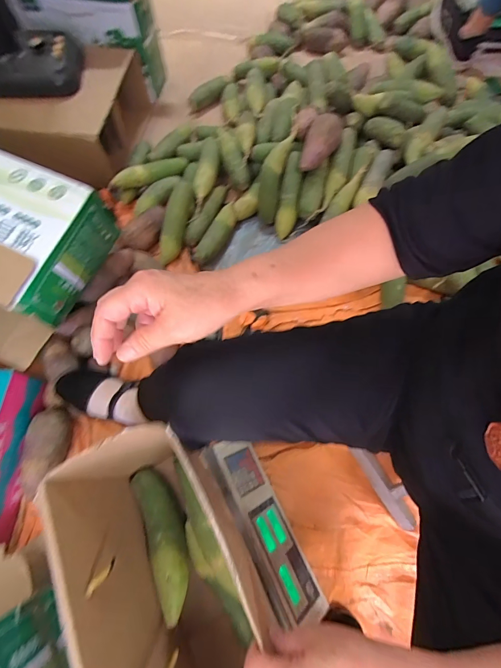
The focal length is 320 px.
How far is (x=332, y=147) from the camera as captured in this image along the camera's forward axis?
0.802m

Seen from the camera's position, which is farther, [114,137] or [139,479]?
[114,137]

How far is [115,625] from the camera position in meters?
0.348

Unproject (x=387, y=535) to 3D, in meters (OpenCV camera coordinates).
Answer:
(0.267, 0.394, 0.634)

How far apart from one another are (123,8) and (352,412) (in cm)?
118.6

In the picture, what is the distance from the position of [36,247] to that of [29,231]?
1.41 inches

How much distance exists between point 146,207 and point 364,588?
3.235ft

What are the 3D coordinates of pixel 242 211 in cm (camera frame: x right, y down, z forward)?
(-2.1, -34.2, 90.5)

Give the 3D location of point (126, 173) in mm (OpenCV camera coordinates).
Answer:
(-330, -429, 866)

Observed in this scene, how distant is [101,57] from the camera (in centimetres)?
95.8

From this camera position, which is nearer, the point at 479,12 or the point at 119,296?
the point at 119,296

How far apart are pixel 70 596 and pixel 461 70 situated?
1.686 meters

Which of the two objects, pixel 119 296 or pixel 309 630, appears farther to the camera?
pixel 309 630

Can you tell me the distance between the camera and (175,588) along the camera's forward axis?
45.9 centimetres

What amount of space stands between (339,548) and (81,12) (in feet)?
4.843

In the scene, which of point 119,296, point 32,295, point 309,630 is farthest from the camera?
point 32,295

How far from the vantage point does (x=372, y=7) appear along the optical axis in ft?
3.957

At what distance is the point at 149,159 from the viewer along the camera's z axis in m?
0.930

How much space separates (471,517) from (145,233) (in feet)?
2.731

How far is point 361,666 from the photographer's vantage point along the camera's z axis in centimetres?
25.2

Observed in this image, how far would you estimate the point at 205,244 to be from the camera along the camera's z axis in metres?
0.850

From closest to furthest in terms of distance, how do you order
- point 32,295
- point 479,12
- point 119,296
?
point 119,296
point 32,295
point 479,12

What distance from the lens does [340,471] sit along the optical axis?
660mm
